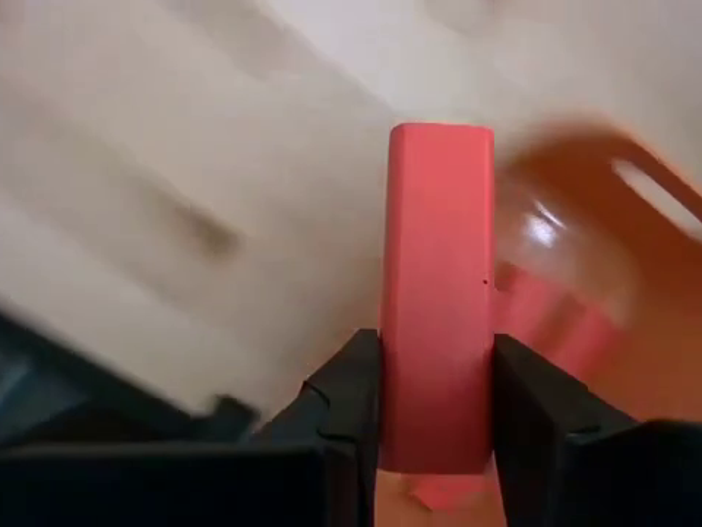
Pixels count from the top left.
Input: I'd like the distance from the camera to the orange tray seen at (701, 293).
Output: 8.2 inches
Input: What's the camera depth reading for the red block seen at (439, 251)?
Output: 4.1 inches
Input: Is it the case that the point at (275, 249) is closer to the camera than the point at (389, 400)?
Output: No
Input: What depth does the camera see the point at (527, 218) at?
Output: 9.5 inches
